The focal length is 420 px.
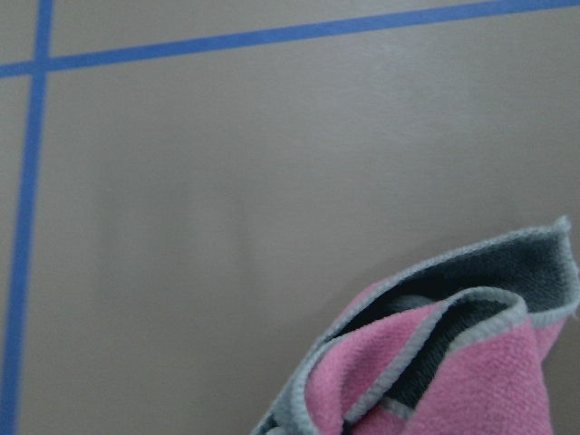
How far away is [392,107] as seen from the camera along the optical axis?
0.748 ft

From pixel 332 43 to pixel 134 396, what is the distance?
214mm

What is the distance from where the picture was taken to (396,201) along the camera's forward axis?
0.696 feet

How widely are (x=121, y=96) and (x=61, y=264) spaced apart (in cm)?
10.1

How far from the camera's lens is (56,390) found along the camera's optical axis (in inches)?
7.82

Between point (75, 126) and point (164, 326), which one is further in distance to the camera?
point (75, 126)

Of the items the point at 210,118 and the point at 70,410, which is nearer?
the point at 70,410

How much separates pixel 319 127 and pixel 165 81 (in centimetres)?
9.5

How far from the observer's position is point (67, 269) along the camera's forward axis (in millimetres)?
216

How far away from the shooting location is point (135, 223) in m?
0.220

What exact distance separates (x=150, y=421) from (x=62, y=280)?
0.084 m

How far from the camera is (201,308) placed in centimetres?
20.4

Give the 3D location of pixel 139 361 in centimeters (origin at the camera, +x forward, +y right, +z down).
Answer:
(19.9, -7.2, 6.9)

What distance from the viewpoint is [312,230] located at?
21.1 cm

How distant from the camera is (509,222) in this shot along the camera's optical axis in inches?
8.03

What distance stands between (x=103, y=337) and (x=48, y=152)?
111 mm

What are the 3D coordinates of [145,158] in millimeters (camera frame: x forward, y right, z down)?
(231, -80, -32)

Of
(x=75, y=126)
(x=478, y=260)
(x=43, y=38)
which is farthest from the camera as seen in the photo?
(x=43, y=38)

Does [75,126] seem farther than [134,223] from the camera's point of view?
Yes

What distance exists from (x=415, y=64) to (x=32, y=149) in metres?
0.222

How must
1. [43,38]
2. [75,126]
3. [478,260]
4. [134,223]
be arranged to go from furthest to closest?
[43,38]
[75,126]
[134,223]
[478,260]

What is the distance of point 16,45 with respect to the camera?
0.262m

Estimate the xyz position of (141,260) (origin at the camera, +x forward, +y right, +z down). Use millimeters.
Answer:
(214, -76, 23)
